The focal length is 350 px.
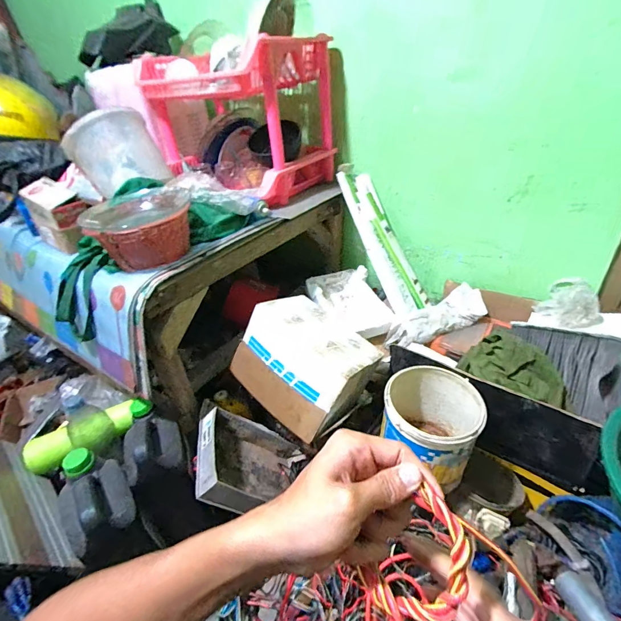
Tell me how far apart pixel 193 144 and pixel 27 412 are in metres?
1.061

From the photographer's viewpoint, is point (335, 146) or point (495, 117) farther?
point (335, 146)

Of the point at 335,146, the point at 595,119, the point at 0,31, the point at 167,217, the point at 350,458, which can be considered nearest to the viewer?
the point at 350,458

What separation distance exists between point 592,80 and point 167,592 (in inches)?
40.94

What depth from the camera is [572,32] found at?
691 millimetres

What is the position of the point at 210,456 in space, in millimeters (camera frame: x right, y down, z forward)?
(-204, 296, 711)

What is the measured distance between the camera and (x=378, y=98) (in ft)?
2.983

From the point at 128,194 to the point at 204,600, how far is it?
748mm

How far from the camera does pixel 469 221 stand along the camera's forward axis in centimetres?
94.1

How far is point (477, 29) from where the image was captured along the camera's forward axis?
767 mm

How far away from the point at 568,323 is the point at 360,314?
49.1 cm

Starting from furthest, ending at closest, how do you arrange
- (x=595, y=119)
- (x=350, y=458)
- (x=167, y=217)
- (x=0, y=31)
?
(x=0, y=31), (x=595, y=119), (x=167, y=217), (x=350, y=458)

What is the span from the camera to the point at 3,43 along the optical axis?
1.336 metres

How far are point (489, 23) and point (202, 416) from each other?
1.086 m

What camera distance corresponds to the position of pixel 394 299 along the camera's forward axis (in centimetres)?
102.8

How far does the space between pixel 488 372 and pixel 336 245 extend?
60.3 centimetres

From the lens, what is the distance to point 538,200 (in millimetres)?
828

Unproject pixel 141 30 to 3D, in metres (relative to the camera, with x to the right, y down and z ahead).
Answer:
(-0.497, -0.820, 1.022)

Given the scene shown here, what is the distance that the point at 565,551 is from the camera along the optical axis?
25.73 inches

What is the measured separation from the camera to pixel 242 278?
1.107 metres

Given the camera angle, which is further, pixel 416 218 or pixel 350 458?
pixel 416 218

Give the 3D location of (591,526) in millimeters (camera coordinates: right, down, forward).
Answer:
(579, 445, 720)
